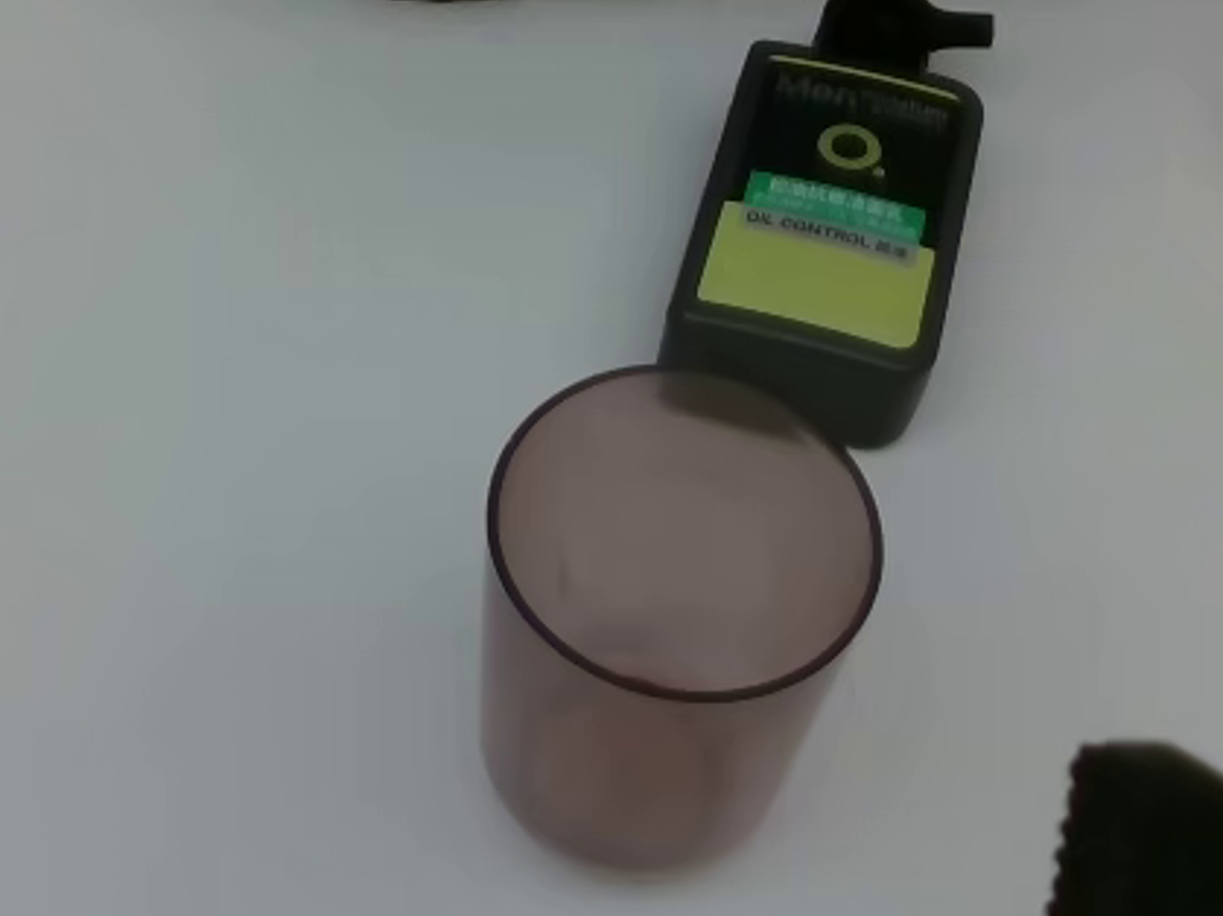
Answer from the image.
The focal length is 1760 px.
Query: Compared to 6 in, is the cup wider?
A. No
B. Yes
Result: A
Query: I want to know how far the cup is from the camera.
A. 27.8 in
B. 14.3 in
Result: B
